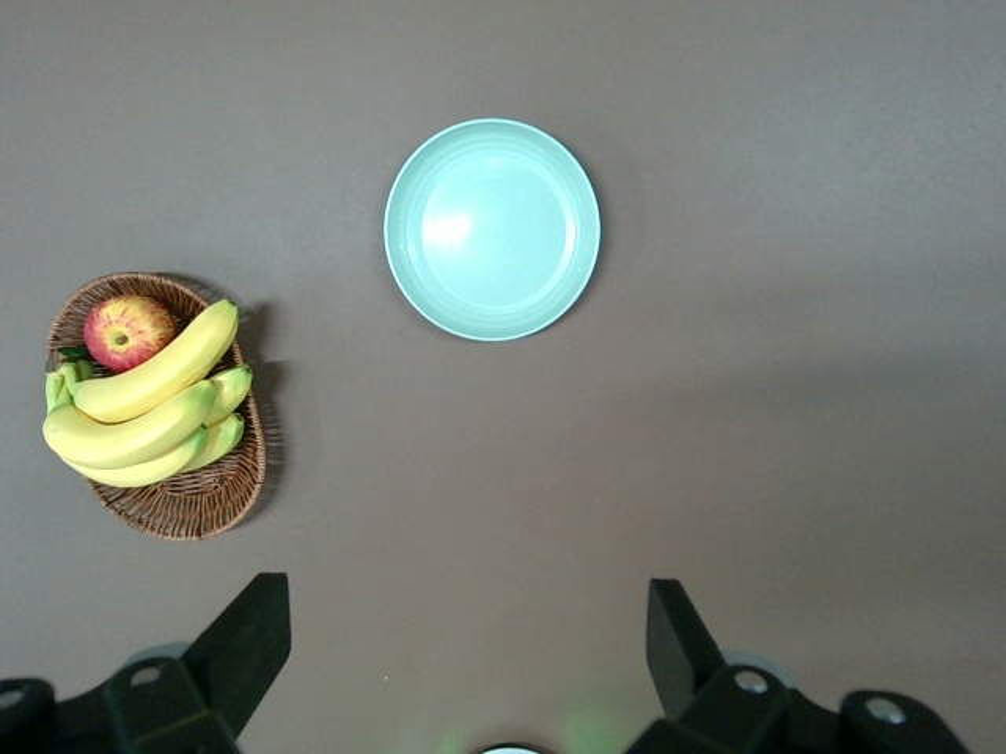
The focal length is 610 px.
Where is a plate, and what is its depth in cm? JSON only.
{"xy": [491, 215], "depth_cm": 57.5}
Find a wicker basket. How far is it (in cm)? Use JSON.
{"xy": [197, 503], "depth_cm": 65.0}
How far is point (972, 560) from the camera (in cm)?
62.3
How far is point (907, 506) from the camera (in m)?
0.615
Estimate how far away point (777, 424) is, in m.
0.605
